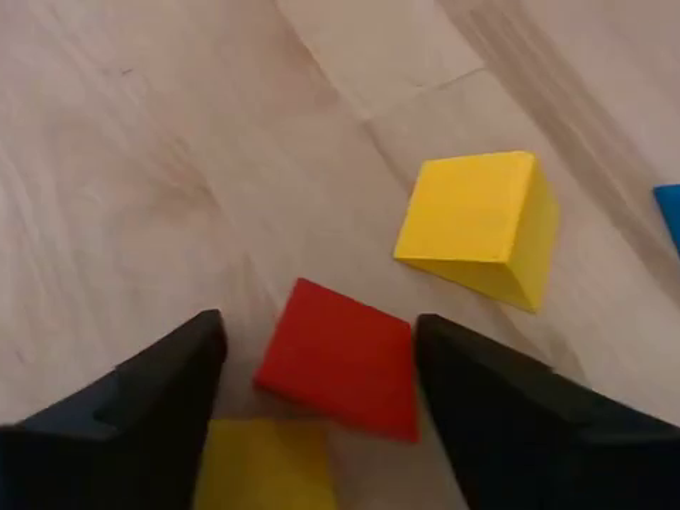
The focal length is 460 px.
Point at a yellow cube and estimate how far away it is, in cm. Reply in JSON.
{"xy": [482, 224], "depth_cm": 10.2}
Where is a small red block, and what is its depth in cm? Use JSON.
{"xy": [337, 353], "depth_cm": 10.1}
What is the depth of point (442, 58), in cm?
13.3
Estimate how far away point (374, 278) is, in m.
0.111
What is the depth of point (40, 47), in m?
0.123
